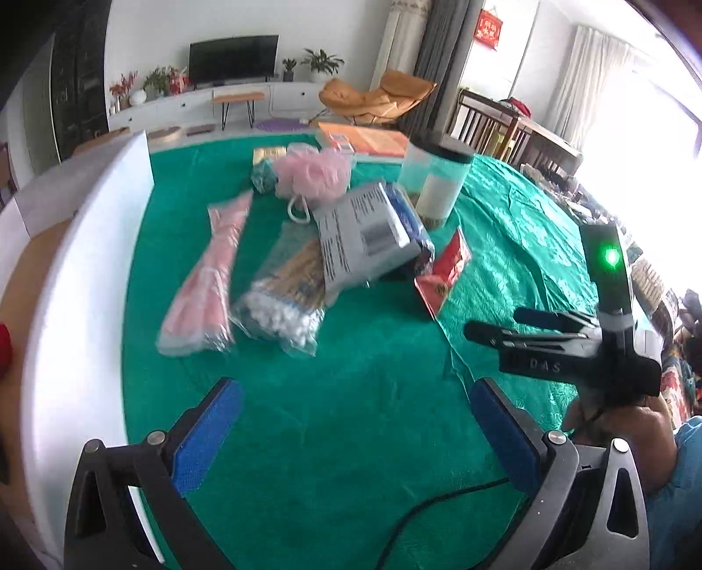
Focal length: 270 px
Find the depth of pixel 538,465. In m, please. About 0.052m
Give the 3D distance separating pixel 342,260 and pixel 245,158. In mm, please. About 345mm
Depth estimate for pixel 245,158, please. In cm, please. About 41.4cm
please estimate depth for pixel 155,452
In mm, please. About 53mm
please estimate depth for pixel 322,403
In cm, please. About 18.8cm
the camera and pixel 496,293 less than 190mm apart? No
